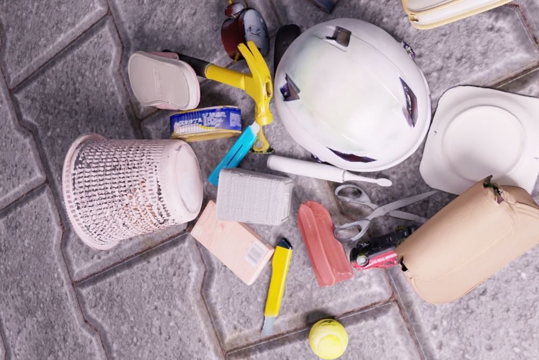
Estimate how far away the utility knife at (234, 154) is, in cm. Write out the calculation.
Edge pixels: (258, 124), (212, 184)
Actual size parallel to the image plane ~ 13.8 cm
Apparent size = sqrt((258 - 212)**2 + (184 - 124)**2) = 76 px
Focal length ~ 490 px
Depth = focal length * actual size / apparent size = 490 * 13.8 / 76 = 89.0 cm
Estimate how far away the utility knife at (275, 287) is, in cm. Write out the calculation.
Edge pixels: (285, 238), (264, 336)
Actual size parallel to the image plane ~ 18.4 cm
Apparent size = sqrt((285 - 264)**2 + (336 - 238)**2) = 100 px
Depth = focal length * actual size / apparent size = 490 * 18.4 / 100 = 90.2 cm
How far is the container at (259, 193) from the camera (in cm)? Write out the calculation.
Edge pixels: (216, 197), (291, 197)
Actual size parallel to the image plane ~ 13.2 cm
Apparent size = 291 - 216 = 75 px
Depth = focal length * actual size / apparent size = 490 * 13.2 / 75 = 86.2 cm
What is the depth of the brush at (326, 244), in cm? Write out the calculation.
Edge pixels: (306, 201), (338, 282)
Actual size parallel to the image plane ~ 14.7 cm
Apparent size = sqrt((338 - 306)**2 + (282 - 201)**2) = 87 px
Depth = focal length * actual size / apparent size = 490 * 14.7 / 87 = 82.8 cm
